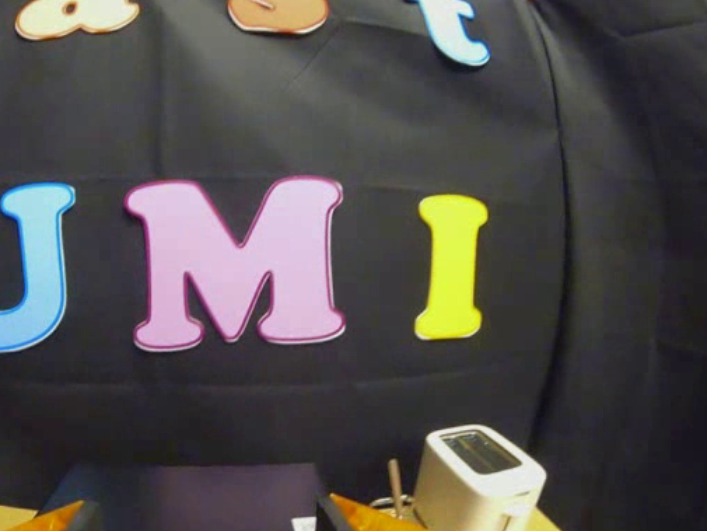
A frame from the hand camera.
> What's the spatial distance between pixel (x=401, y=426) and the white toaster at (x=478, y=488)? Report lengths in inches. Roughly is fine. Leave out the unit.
11
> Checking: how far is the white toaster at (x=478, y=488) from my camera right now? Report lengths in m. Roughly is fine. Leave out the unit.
0.55
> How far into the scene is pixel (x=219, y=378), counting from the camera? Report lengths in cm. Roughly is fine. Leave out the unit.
70
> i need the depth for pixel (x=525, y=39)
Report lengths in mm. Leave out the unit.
925
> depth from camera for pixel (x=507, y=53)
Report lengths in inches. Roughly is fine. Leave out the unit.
35
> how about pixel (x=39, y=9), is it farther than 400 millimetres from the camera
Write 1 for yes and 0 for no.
1
